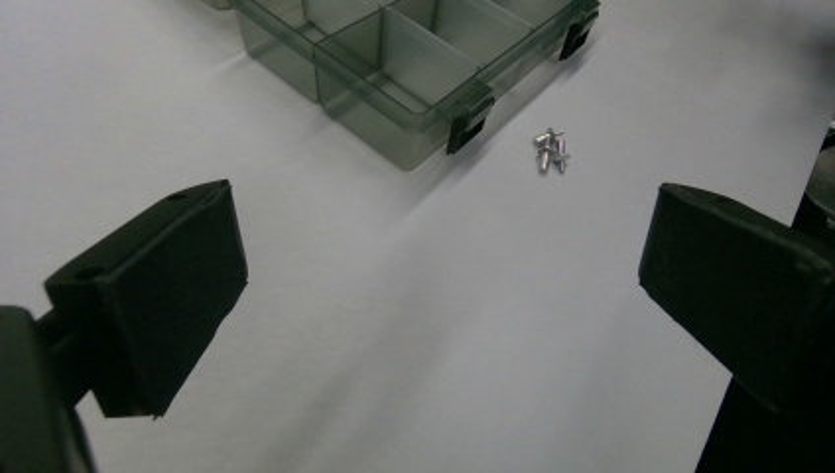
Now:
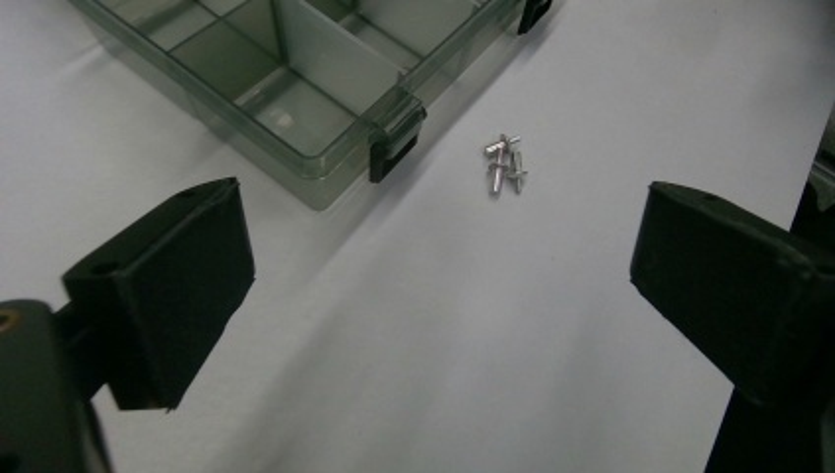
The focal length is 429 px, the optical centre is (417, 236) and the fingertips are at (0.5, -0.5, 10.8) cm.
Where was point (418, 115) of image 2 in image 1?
[489, 101]
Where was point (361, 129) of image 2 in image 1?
[447, 105]
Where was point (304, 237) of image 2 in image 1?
[393, 191]
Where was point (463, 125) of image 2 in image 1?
[517, 122]
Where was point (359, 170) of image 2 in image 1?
[438, 145]
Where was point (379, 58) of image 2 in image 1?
[462, 56]
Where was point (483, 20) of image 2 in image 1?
[537, 39]
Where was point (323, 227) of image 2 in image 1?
[408, 185]
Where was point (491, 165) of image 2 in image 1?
[540, 150]
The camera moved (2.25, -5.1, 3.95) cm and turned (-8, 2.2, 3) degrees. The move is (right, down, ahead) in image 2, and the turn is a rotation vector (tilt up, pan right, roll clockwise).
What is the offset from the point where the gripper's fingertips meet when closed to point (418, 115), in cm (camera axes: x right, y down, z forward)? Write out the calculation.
Match in image 1: (489, 101)
Lens distortion: small
Without the rotation = (489, 101) rotated by (8, -2.2, -3) degrees = (467, 29)
Disparity in y = 29 - 115 = -86 px
Pixels from centre = 29 - 236 = -207 px
Depth = (focal length · move down - pixels from centre · move ahead) / disparity = (429 · (-5.1) - (-207) · 3.95) / (-86) = (-2187.9 - (-817.65)) / (-86) = -1370.25 / (-86) = 15.9 cm
Right of the camera = (x - centre x) · depth / focal length = (418 - 417) · 15.9 / 429 = 0.0 cm
Down from the camera = (y - centre y) · depth / focal length = (115 - 236) · 15.9 / 429 = -4.5 cm
From the fingertips = (right, down, depth) - fingertips = (0.0, -4.5, 15.9) - (0.5, -0.5, 10.8) = (-0.5, -4.0, 5.1) cm
Between the fingers? no
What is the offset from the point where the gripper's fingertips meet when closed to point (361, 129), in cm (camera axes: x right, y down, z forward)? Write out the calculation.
Match in image 1: (447, 105)
Lens distortion: small
Without the rotation = (447, 105) rotated by (8, -2.2, -3) degrees = (423, 35)
Disparity in y = 35 - 129 = -94 px
Pixels from centre = 35 - 236 = -201 px
Depth = (focal length · move down - pixels from centre · move ahead) / disparity = (429 · (-5.1) - (-201) · 3.95) / (-94) = (-2187.9 - (-793.95)) / (-94) = -1393.95 / (-94) = 14.8 cm
Right of the camera = (x - centre x) · depth / focal length = (361 - 417) · 14.8 / 429 = -1.9 cm
Down from the camera = (y - centre y) · depth / focal length = (129 - 236) · 14.8 / 429 = -3.7 cm
From the fingertips = (right, down, depth) - fingertips = (-1.9, -3.7, 14.8) - (0.5, -0.5, 10.8) = (-2.4, -3.2, 4.0) cm
Between the fingers? no
